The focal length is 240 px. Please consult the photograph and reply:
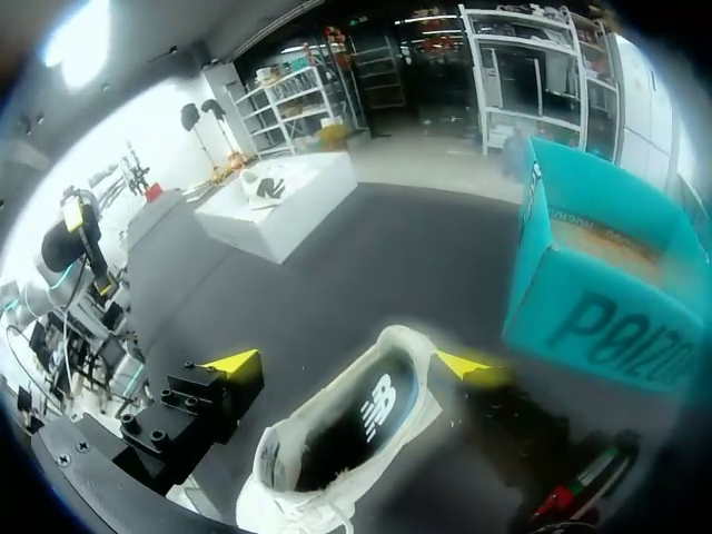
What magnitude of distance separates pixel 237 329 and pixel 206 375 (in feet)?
1.068

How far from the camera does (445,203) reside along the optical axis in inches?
16.85

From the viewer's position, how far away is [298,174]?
1.793ft

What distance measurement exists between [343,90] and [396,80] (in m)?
1.366

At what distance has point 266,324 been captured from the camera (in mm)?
348

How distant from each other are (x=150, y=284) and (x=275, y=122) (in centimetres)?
441.3

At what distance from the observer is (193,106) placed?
9.261 ft

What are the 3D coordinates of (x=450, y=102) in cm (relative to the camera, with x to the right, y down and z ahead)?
(163.1, -268.7, 282.5)

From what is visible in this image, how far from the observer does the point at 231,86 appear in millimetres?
3317

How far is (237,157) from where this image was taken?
4.087m

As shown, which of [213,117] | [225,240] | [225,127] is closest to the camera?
[225,240]

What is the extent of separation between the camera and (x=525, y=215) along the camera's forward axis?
24.5 cm

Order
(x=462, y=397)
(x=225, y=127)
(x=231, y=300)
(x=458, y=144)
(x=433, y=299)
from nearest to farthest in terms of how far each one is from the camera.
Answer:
(x=462, y=397) < (x=433, y=299) < (x=231, y=300) < (x=458, y=144) < (x=225, y=127)

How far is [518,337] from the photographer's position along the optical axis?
20.0 centimetres

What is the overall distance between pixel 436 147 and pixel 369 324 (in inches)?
114.40

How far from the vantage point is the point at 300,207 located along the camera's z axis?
0.443 meters

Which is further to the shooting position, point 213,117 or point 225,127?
point 225,127

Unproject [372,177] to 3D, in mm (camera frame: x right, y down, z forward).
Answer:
(242, -959, 2313)

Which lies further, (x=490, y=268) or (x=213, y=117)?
(x=213, y=117)

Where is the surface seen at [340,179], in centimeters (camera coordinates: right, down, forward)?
(-1.8, -20.7, 51.6)

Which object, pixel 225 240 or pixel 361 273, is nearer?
pixel 361 273

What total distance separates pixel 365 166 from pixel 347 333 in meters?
2.609

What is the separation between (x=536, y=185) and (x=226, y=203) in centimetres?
75.7
